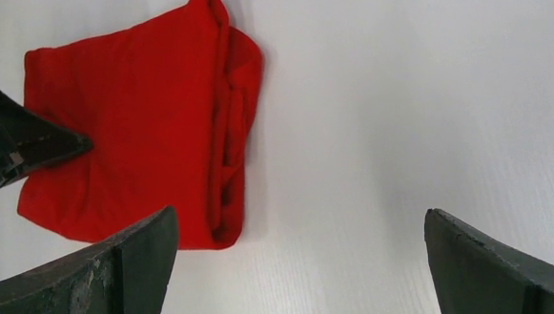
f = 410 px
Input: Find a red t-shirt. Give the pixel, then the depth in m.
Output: x=135, y=147, 0.37 metres
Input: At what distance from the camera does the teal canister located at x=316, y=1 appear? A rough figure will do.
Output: There isn't a teal canister in this view.
